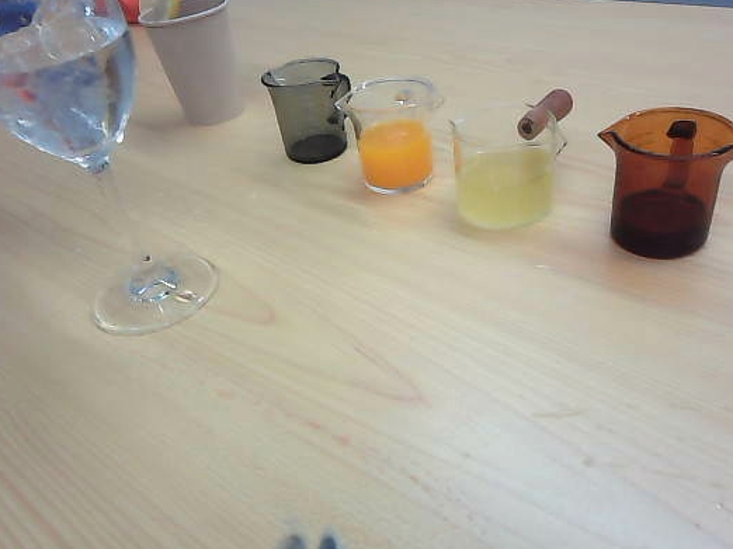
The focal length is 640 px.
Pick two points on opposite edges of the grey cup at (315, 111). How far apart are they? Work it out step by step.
True size ≈ 8.4 cm
Edge pixels: (298, 60), (332, 159)
Size in pixels = √((332 − 298)² + (159 − 60)²) = 105 px
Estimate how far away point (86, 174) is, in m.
0.530
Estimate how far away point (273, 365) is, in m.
0.320
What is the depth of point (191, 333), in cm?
34.9
